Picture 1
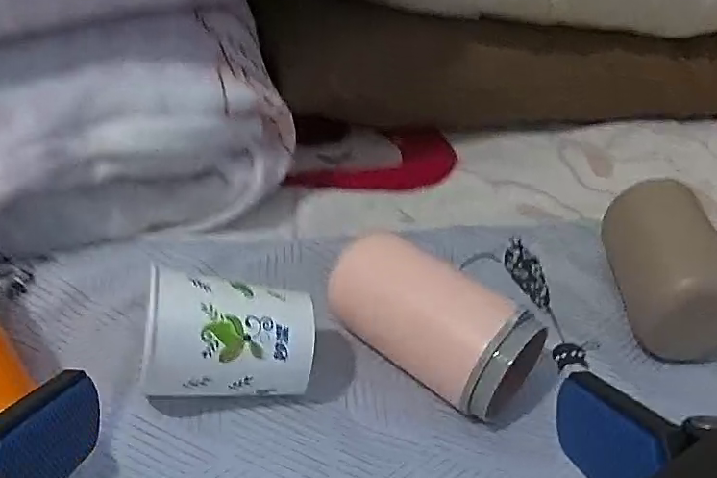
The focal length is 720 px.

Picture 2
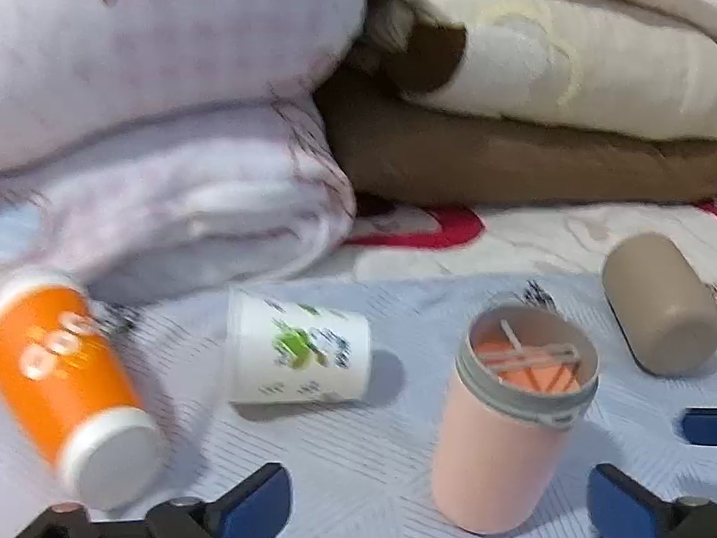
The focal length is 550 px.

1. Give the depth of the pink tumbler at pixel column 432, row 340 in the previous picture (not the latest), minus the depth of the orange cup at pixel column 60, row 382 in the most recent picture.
12.0 centimeters
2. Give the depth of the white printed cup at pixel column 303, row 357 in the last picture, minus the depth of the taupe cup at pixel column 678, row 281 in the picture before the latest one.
-8.4 centimeters
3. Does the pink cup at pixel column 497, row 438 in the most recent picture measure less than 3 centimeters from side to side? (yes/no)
No
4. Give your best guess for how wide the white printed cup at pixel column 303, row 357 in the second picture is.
5.8 centimeters
